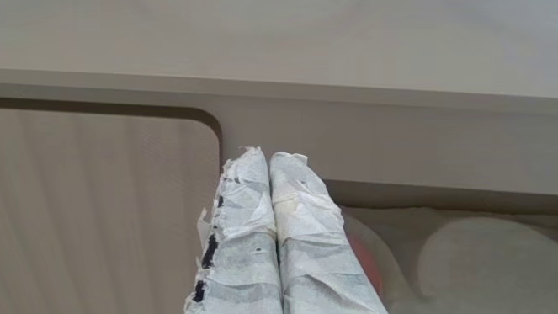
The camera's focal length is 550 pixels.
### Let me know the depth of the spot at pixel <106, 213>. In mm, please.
approximately 501 millimeters

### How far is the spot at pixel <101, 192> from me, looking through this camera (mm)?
approximately 483 millimeters

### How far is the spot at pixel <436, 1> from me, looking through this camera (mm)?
approximately 534 millimeters

